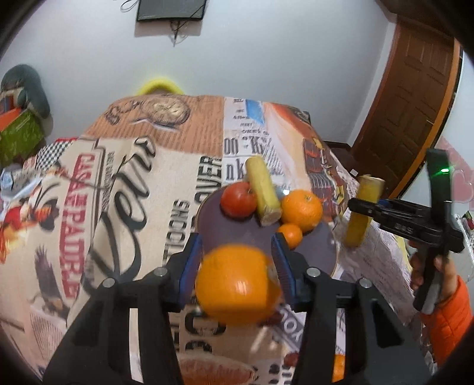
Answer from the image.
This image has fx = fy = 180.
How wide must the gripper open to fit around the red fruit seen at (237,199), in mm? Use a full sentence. The real-world width of the red fruit seen at (237,199) is close to 45 mm.
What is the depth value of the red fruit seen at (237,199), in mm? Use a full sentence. By my estimate, the red fruit seen at (237,199) is 223 mm from the camera.
